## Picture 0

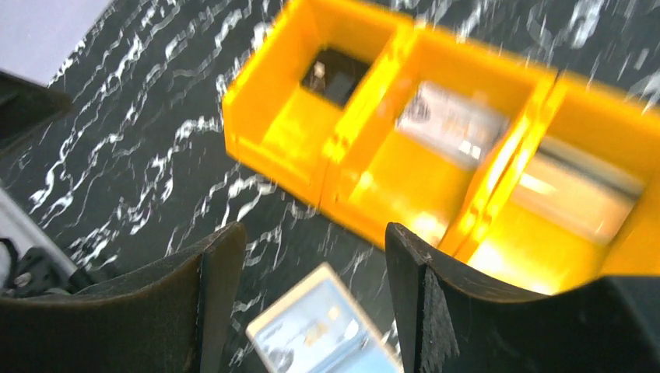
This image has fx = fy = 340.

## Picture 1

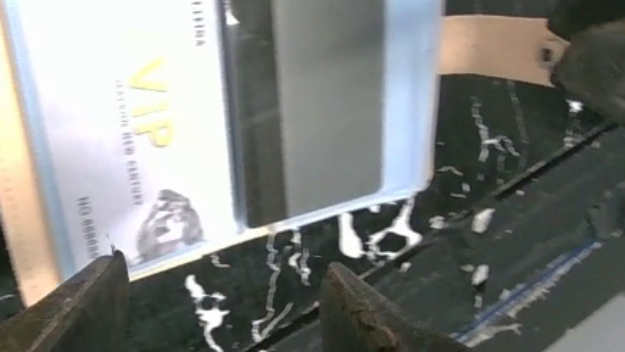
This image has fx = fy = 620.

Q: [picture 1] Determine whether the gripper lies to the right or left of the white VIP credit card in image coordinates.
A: Right.
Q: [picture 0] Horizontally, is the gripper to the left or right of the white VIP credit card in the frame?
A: Left.
